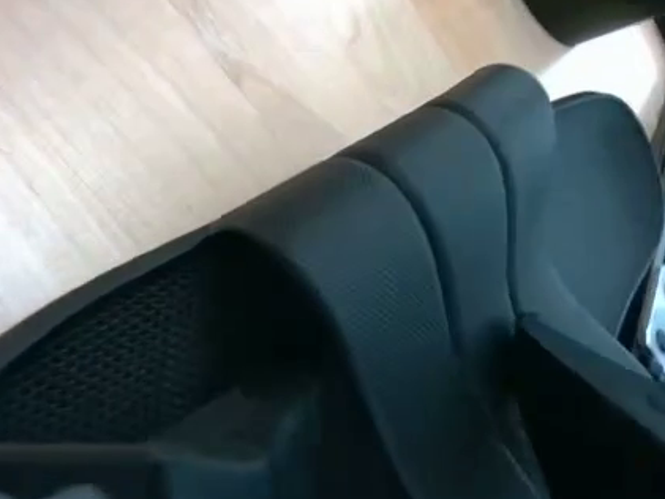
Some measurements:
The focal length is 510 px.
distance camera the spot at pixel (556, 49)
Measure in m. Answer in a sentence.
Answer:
From where the picture was taken, the spot at pixel (556, 49) is about 0.222 m away.
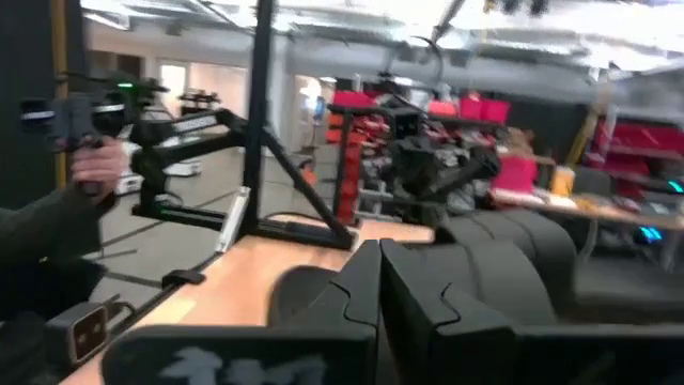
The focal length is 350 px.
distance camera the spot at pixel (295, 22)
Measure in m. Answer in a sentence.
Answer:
From where the picture was taken, the spot at pixel (295, 22) is about 4.464 m away.
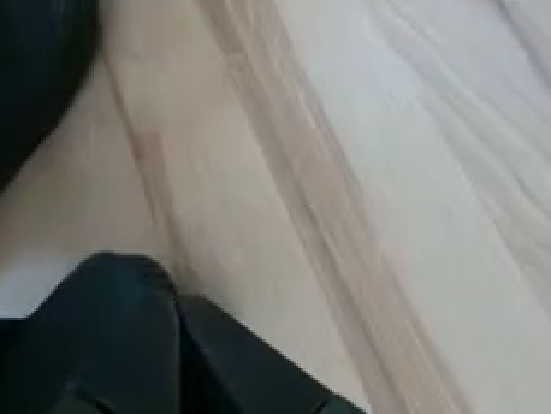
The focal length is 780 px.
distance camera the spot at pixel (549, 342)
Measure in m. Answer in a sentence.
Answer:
From where the picture was taken, the spot at pixel (549, 342) is about 0.176 m away.
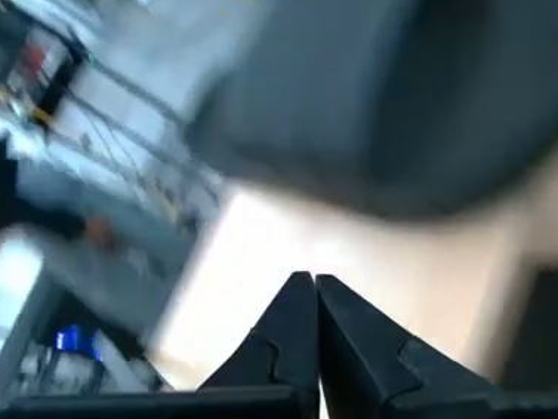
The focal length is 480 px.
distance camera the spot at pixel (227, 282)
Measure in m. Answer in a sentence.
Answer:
From where the picture was taken, the spot at pixel (227, 282) is about 0.533 m away.
